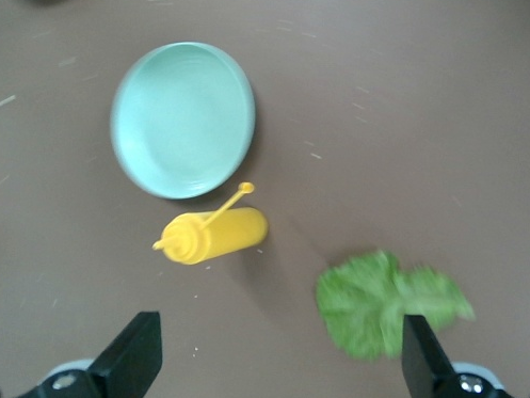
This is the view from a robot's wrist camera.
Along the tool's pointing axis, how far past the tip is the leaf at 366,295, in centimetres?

28.9 centimetres

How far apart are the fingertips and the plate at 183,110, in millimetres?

435 millimetres

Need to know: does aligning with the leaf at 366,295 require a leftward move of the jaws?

Nope

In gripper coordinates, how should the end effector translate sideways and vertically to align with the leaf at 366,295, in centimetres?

Right by 7.4 centimetres / down by 11.1 centimetres

